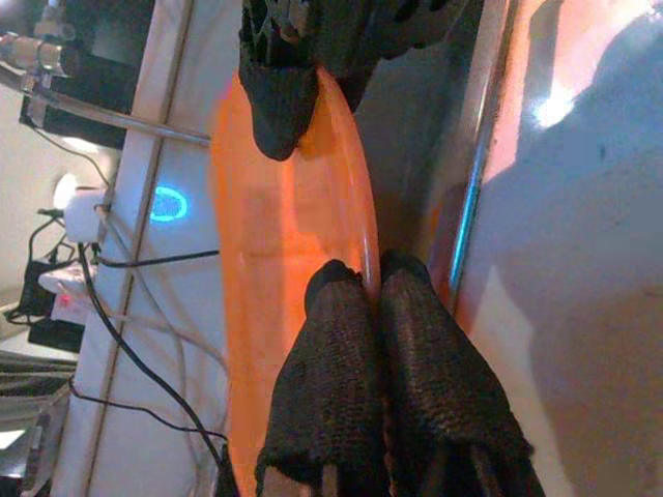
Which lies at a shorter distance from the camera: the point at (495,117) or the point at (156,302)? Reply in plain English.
I'd say the point at (495,117).
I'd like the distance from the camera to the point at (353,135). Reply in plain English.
Maybe 10.8cm.
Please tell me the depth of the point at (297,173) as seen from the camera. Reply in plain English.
Around 17.4cm.
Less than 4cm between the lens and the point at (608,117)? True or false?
False
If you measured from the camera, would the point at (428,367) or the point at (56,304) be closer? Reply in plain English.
Pretty sure it's the point at (428,367).
